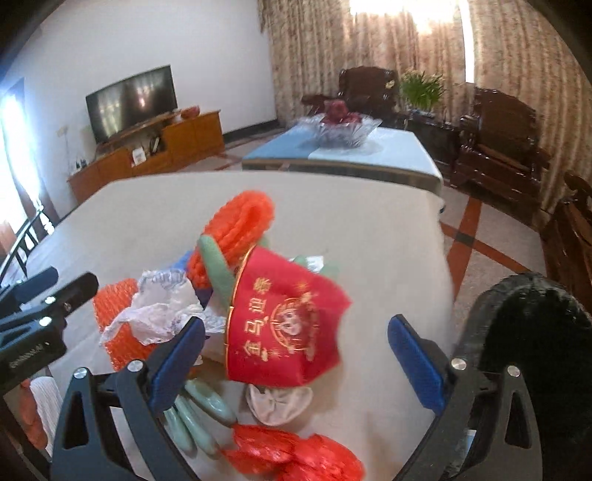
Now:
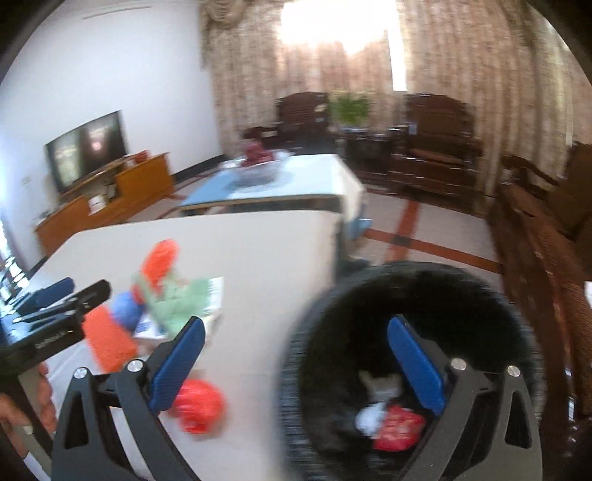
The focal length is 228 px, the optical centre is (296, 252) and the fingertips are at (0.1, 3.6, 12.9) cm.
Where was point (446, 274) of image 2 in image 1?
[562, 296]
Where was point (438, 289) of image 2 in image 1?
[556, 312]
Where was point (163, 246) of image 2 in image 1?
[248, 199]
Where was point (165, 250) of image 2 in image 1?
[251, 204]
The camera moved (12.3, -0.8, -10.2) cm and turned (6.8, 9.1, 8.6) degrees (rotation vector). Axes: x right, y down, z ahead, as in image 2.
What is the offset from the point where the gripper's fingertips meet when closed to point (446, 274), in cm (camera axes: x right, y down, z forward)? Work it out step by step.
Match in image 1: (562, 296)
Lens distortion: too large to triangulate
Estimated depth ~ 28.3 cm
Right of the camera ~ 22.3 cm
Down from the camera ~ 3.3 cm
Offset = (right, down, depth) - fingertips = (22.3, 3.3, 28.3) - (0.1, 3.6, 12.9) = (22.2, -0.3, 15.4) cm
If I closed now, would that point be between the fingertips? no
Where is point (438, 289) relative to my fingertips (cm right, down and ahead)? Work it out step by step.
Match in image 1: (556, 312)
Lens distortion: too large to triangulate
Estimated depth ~ 28.9 cm
Right of the camera ~ 21.2 cm
Down from the camera ~ 5.6 cm
Offset = (right, down, depth) - fingertips = (21.2, 5.6, 28.9) - (0.1, 3.6, 12.9) = (21.1, 2.0, 16.0) cm
If I closed now, would that point be between the fingertips? no
